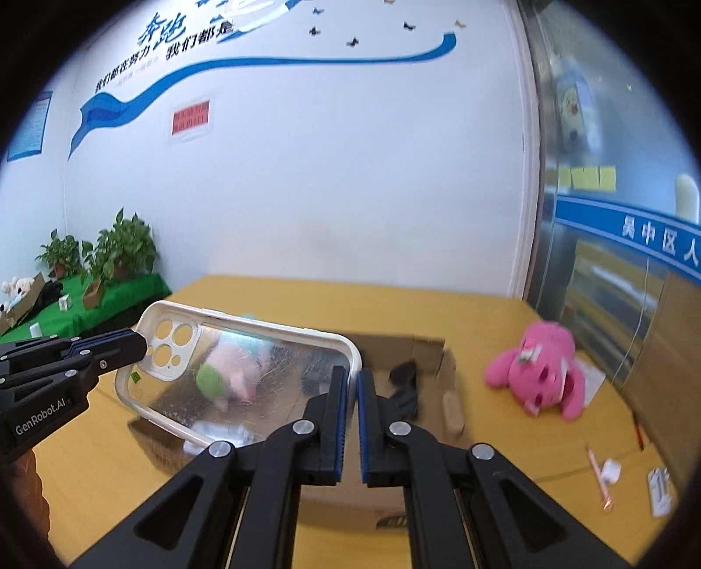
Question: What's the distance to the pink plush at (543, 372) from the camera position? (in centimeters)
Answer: Roughly 37.6 centimeters from the viewpoint.

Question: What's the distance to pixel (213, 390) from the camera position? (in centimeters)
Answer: Roughly 14.3 centimeters from the viewpoint.

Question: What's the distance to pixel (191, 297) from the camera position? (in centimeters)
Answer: Roughly 86.9 centimeters from the viewpoint.

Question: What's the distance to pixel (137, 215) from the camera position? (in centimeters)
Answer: Roughly 104.3 centimeters from the viewpoint.

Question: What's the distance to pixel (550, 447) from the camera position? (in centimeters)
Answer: Roughly 31.7 centimeters from the viewpoint.

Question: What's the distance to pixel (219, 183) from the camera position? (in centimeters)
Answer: Roughly 94.1 centimeters from the viewpoint.

